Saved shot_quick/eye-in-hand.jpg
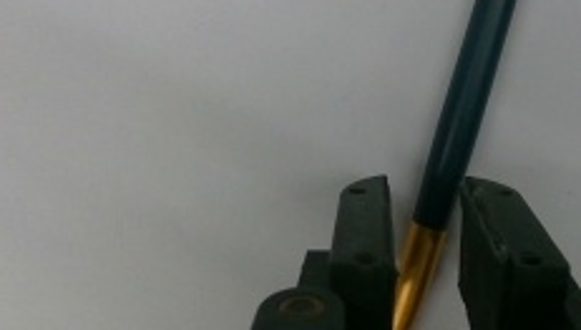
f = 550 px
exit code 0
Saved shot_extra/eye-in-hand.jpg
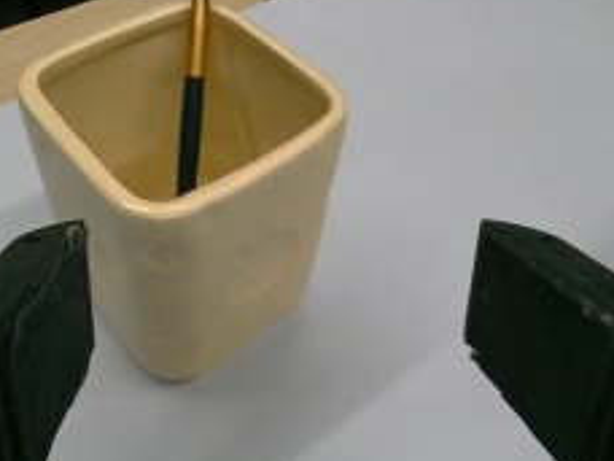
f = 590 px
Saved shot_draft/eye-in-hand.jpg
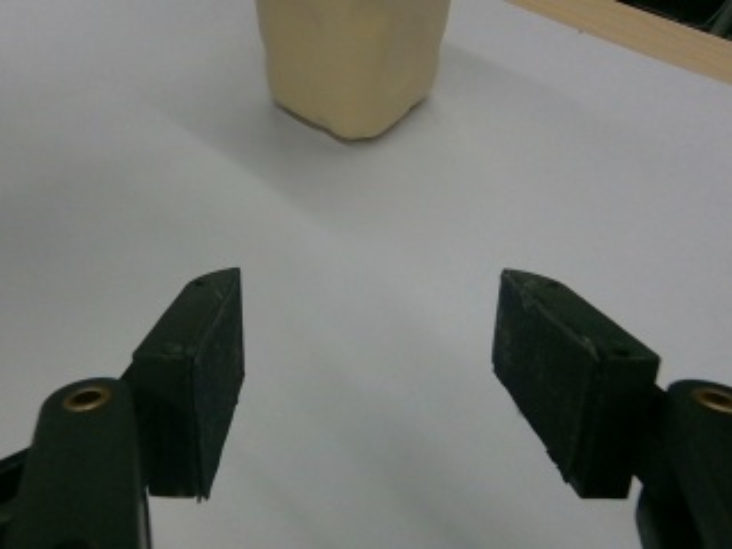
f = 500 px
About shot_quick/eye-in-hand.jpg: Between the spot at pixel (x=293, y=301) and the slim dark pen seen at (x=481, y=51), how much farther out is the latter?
3 cm.
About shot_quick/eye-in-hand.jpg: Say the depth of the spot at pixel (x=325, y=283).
8 cm.
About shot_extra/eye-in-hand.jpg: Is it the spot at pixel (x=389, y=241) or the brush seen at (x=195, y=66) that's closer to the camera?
The brush seen at (x=195, y=66).
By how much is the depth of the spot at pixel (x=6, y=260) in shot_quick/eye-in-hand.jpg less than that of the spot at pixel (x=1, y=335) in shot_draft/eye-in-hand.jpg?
8 cm.
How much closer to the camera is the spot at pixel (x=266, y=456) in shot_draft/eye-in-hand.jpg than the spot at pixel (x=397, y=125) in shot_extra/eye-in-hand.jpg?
16 cm.
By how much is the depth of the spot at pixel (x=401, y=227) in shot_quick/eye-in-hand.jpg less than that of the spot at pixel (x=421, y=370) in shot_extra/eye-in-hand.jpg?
14 cm.
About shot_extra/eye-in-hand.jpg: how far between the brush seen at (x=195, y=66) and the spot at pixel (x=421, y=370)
15 cm.
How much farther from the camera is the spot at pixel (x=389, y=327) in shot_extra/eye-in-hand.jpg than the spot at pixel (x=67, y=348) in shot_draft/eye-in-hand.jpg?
6 cm.
